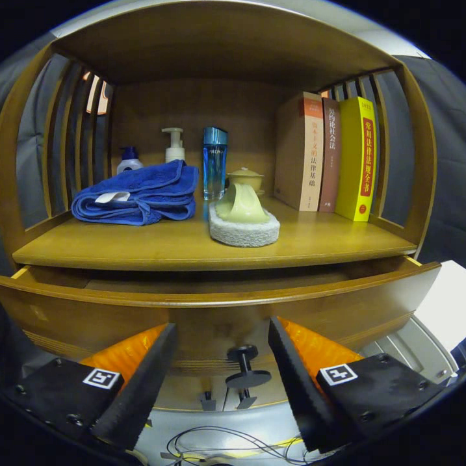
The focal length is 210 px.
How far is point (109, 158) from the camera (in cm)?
44.4
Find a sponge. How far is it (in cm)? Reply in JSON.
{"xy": [239, 234], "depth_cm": 21.0}
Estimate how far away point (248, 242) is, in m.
0.212
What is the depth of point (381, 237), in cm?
24.8
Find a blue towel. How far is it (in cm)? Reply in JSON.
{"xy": [161, 184], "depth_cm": 28.5}
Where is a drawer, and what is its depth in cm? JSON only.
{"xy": [77, 309], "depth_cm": 12.3}
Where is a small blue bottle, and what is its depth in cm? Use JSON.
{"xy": [213, 133], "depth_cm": 39.7}
